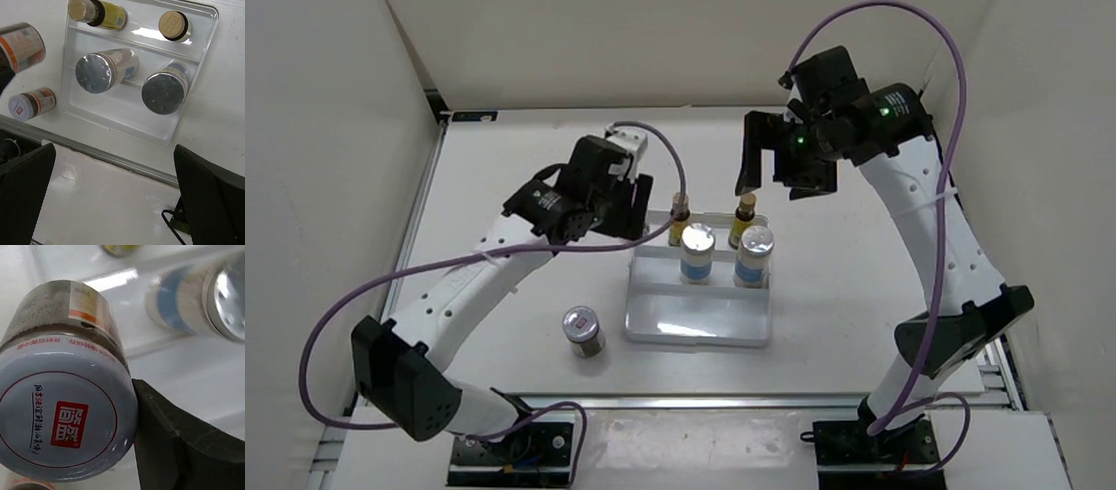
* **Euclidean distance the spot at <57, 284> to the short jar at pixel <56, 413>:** 3.4 inches
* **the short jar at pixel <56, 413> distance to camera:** 4.5 inches
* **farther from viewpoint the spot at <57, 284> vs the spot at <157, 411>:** the spot at <57, 284>
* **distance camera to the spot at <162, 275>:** 13.5 inches
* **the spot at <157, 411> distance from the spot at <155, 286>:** 9.4 inches
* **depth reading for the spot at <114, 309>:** 13.4 inches
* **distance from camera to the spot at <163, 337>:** 14.0 inches
